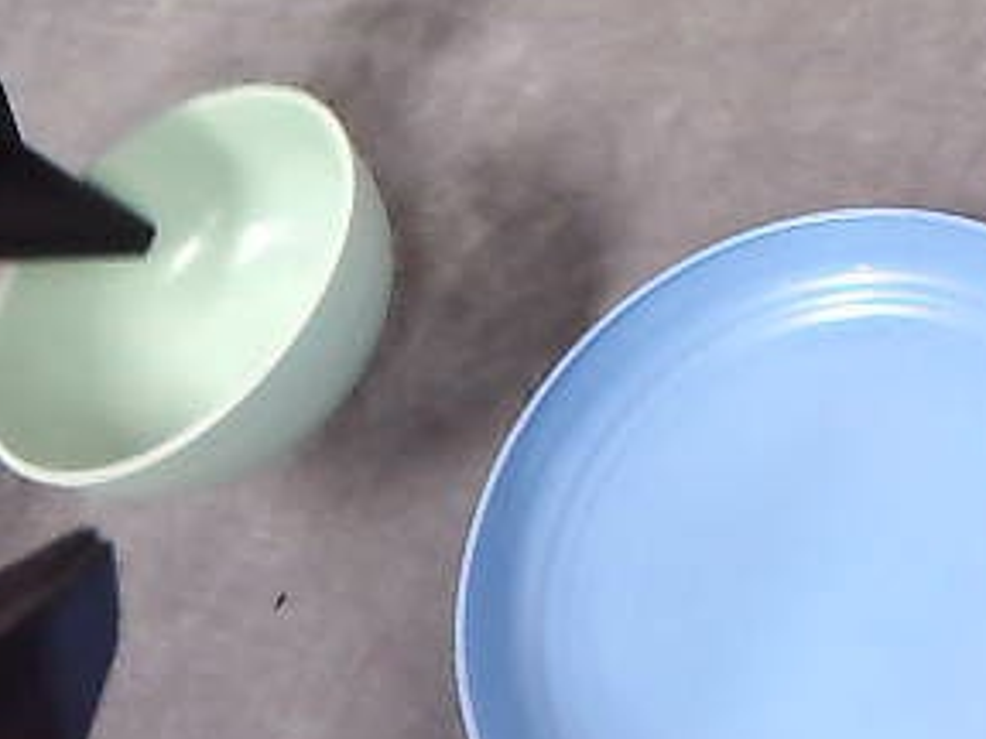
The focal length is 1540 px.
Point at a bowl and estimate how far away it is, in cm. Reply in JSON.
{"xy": [179, 364], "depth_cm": 51.1}
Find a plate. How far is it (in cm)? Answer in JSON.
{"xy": [833, 593], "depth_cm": 40.2}
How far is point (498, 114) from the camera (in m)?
0.574
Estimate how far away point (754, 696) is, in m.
0.394
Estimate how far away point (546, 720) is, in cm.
41.1
